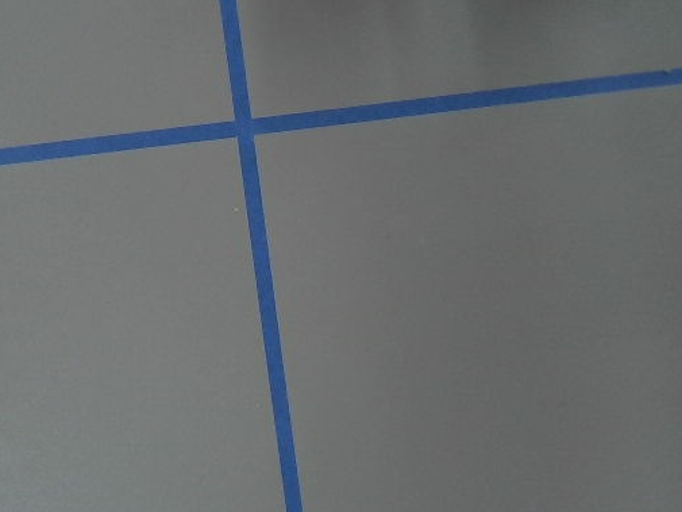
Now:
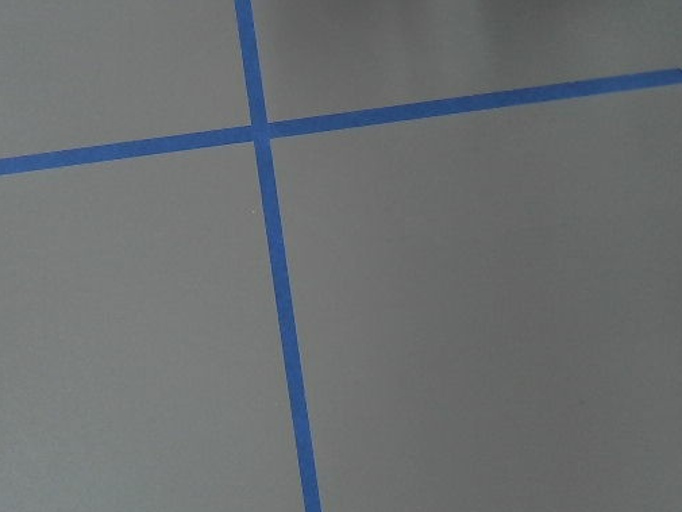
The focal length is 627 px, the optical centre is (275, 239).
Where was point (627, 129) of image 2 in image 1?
[611, 130]
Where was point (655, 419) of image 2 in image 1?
[635, 420]
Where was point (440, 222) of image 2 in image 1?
[425, 221]
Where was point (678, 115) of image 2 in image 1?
[662, 117]
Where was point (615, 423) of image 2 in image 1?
[595, 424]
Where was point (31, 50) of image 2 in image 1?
[7, 40]
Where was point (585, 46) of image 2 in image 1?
[571, 46]
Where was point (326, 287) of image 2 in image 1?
[309, 286]
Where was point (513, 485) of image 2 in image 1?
[495, 486]
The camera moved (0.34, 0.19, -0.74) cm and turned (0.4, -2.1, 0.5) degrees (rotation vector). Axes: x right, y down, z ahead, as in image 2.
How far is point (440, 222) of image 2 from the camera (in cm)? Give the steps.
Match in image 1: (425, 221)
Lens distortion: small
With the camera's turn undone = (425, 221) rotated by (-0.4, 2.1, -0.5) degrees = (449, 224)
Shift in x = 449 − 440 = 9 px, too small to triangulate
Depth ≈ 39.3 cm
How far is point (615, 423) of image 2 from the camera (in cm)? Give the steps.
Match in image 1: (595, 424)
Lens distortion: small
With the camera's turn undone = (595, 424) rotated by (-0.4, 2.1, -0.5) degrees = (627, 430)
Shift in x = 627 − 615 = 12 px
Pixels from centre = 627 − 275 = 352 px
Depth = (focal length × move right − pixels from centre × move ahead) ÷ shift = (627 × 0.34 − 352 × (-0.74)) ÷ 12 = (213.18 − (-260.48)) ÷ 12 = 473.66 ÷ 12 = 39.5 cm
